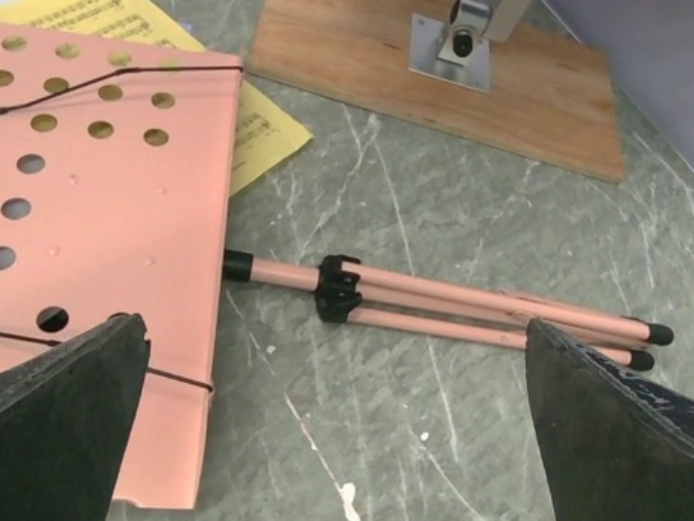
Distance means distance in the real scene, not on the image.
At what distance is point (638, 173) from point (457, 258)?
0.295 metres

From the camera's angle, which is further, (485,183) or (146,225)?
(485,183)

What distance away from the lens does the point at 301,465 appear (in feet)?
1.615

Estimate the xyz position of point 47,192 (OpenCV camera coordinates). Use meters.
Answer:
(-0.220, -0.050, 0.485)

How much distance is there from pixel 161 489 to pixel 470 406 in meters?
0.272

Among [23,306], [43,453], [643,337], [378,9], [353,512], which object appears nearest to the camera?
[43,453]

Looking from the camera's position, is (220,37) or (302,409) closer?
(302,409)

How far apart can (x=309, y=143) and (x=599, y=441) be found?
0.573 m

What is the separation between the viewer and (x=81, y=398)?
0.378ft

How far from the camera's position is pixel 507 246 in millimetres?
655

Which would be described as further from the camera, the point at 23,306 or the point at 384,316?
the point at 384,316

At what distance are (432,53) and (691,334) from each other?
41.4cm

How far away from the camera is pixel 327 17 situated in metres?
0.733

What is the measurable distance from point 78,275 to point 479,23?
49.1cm

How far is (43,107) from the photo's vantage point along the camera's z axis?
52.8cm

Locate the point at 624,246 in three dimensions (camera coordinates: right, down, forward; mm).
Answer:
(301, -15, 702)

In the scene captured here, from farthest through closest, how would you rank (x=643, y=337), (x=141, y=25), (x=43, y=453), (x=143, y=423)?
(x=141, y=25), (x=643, y=337), (x=143, y=423), (x=43, y=453)

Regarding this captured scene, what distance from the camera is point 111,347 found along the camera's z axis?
0.426ft

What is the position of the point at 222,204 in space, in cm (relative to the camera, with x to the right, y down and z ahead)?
(-9.0, -4.1, 47.5)

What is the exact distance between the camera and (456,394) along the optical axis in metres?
0.556

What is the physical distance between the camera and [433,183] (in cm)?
67.0

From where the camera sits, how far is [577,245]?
68.2 cm

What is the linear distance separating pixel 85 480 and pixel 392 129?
609 mm
